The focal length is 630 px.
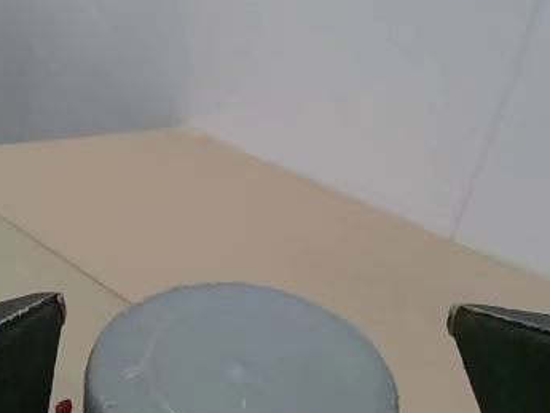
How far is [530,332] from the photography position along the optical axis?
3.32 inches

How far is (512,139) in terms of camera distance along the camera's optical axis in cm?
63.5

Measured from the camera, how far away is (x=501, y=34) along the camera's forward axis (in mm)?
629

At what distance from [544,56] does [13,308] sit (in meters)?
0.618

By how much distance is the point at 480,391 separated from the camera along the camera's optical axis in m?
0.096

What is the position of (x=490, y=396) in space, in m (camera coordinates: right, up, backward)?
(0.031, -0.028, -0.093)

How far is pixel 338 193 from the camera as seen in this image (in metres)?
0.752

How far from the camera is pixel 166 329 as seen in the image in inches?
3.37

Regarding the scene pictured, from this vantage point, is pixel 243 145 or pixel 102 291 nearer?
pixel 102 291

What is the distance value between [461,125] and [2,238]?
453mm

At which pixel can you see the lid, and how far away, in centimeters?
[239, 391], 7.7 centimeters

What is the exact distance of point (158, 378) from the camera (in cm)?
7.7

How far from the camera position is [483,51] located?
2.096 ft

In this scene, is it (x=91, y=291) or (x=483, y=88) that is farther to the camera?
(x=483, y=88)

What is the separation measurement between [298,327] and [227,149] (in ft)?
2.454

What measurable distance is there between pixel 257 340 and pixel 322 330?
0.010 m

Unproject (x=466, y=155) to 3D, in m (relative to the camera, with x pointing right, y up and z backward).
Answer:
(0.191, 0.050, -0.660)
